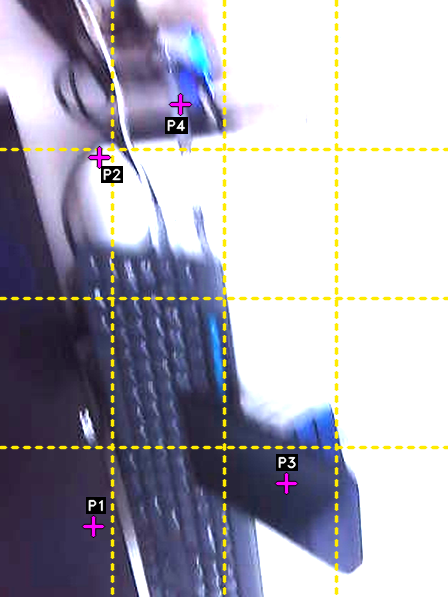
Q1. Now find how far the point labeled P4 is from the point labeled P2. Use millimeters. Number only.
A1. 136

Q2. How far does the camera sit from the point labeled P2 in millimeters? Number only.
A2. 592

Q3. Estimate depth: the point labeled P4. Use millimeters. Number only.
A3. 482

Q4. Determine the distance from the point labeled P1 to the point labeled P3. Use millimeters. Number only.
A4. 265

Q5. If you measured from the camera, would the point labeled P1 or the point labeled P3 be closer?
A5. point labeled P3

